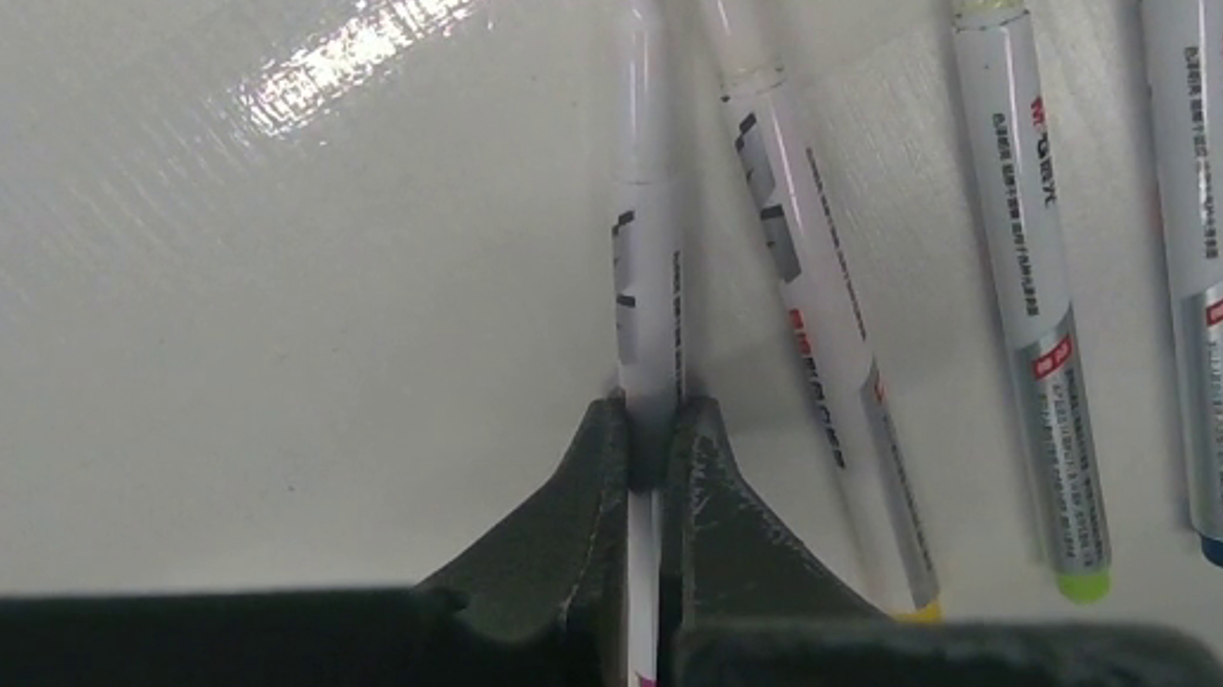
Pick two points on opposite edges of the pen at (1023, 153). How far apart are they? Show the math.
True span ~ 1.0 cm
Edge pixels: (974, 161), (1051, 149)
Span in pixels = sqrt((1051 - 974)**2 + (161 - 149)**2) = 78 px
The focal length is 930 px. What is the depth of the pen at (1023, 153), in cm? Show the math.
Depth = focal length * true span / span in pixels = 930 * 1.0 / 78 = 11.9 cm
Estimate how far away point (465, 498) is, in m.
0.16
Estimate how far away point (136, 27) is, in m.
0.12
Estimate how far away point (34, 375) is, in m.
0.15
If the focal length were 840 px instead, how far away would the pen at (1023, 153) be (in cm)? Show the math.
Depth = focal length * true span / span in pixels = 840 * 1.0 / 78 = 10.8 cm
